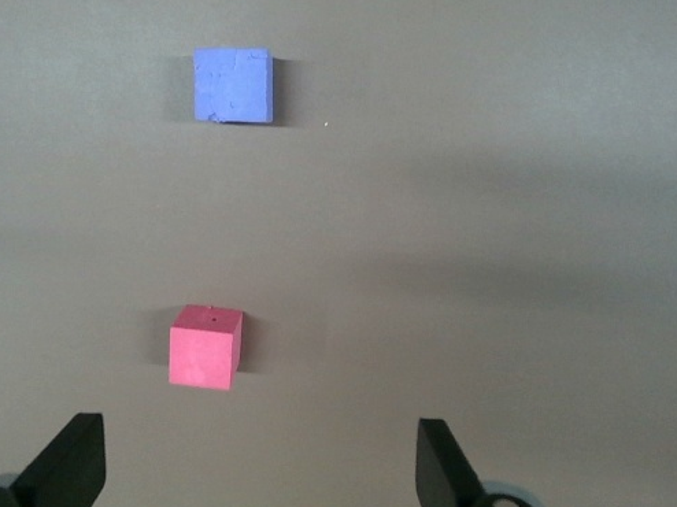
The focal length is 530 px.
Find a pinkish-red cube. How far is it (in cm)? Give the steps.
Position in the image: (206, 333)
Endpoints: (201, 386), (208, 305)
Span in the image = √((208 - 201)² + (386 - 305)²) = 81 px
Actual span ≈ 8.1 cm
Depth = focal length · actual span / span in the image = 530 · 8.1 / 81 = 53.0 cm
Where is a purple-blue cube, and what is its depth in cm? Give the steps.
Position in the image: (230, 76)
Endpoints: (195, 85), (272, 85)
Span in the image = 272 - 195 = 77 px
Actual span ≈ 6.4 cm
Depth = focal length · actual span / span in the image = 530 · 6.4 / 77 = 44.1 cm
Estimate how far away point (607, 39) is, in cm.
47.1
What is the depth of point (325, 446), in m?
0.59
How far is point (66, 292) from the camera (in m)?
0.56
